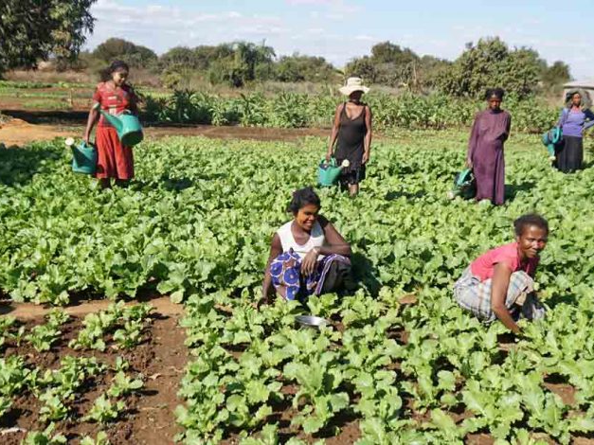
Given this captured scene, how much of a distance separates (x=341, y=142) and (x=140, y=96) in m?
16.2

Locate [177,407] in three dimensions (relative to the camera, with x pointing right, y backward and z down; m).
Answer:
(-0.62, -3.11, 0.96)

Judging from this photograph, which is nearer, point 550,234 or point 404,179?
point 550,234

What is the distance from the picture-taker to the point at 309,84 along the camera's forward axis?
32720mm

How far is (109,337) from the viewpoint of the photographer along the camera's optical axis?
409cm

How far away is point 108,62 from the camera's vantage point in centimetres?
5146

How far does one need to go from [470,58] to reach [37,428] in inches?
1366

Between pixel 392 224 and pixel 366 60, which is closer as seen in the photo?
pixel 392 224

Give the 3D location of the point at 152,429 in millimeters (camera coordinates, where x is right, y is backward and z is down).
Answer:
(-759, -3147, 1083)

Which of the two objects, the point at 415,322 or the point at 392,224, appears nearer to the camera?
the point at 415,322

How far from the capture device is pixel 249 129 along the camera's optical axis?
67.7 feet

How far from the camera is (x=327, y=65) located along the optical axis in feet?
192

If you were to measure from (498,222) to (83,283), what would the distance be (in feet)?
13.6

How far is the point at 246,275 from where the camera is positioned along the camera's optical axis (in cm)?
470

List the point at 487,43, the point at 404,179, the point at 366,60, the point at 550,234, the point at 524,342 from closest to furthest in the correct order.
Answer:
the point at 524,342 < the point at 550,234 < the point at 404,179 < the point at 487,43 < the point at 366,60

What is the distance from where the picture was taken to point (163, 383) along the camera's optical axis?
3.58 metres

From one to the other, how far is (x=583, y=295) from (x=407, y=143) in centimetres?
1348

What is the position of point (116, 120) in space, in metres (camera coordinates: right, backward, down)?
(-2.05, -6.81, -1.15)

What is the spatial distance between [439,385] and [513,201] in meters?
5.08

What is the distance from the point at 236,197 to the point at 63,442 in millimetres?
4359

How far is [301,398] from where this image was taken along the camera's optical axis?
3328 millimetres

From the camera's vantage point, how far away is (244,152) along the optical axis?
1202cm

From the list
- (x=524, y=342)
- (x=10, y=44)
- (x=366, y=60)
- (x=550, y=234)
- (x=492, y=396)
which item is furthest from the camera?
(x=366, y=60)
